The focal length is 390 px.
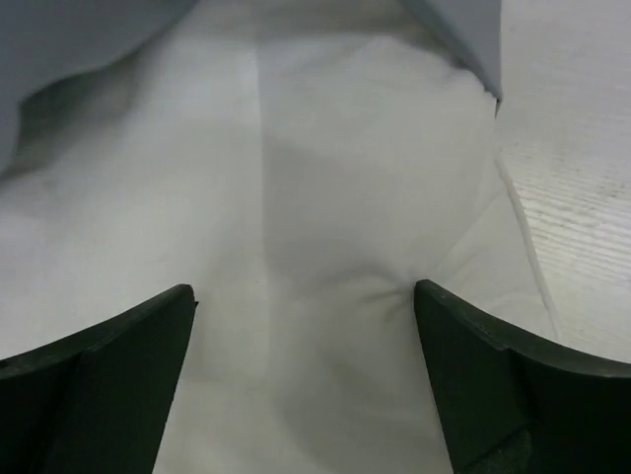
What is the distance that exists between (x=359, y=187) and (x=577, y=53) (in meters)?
0.145

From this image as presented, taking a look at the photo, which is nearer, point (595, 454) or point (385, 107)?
point (595, 454)

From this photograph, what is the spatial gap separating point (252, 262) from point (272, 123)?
0.063 meters

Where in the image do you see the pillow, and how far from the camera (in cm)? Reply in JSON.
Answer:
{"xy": [315, 197], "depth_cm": 16.1}

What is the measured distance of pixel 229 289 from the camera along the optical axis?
16.9 centimetres

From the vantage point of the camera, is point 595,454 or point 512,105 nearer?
point 595,454

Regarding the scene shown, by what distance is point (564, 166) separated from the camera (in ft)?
0.628

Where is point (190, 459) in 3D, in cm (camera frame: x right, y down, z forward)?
(-5.2, 9.0, 15.7)

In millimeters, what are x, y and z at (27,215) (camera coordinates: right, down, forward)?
(-149, -12, 198)

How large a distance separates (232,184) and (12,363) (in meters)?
0.115

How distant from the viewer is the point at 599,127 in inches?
7.53

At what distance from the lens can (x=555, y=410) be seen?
0.061m

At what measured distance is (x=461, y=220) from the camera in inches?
6.56

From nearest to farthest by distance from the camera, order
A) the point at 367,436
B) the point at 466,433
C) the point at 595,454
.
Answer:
1. the point at 595,454
2. the point at 466,433
3. the point at 367,436

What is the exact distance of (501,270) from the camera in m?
0.167

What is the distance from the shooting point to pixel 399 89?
0.166 metres

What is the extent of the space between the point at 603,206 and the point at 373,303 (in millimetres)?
126

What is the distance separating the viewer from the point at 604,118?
19.2cm
